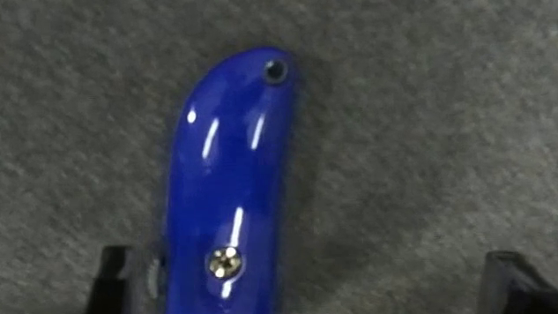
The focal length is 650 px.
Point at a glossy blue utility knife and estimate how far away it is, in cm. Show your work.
Position in the image: (234, 122)
Endpoints: (165, 216), (277, 227)
Size in pixels = √((277 - 165)² + (227 - 216)²) = 113 px
True size ≈ 3.1 cm
Depth = focal length × true size / size in pixels = 650 × 3.1 / 113 = 17.8 cm
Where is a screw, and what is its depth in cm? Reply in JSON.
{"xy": [223, 265], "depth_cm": 18.1}
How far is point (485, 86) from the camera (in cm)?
17.9
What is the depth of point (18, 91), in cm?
17.3
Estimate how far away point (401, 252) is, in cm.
19.6
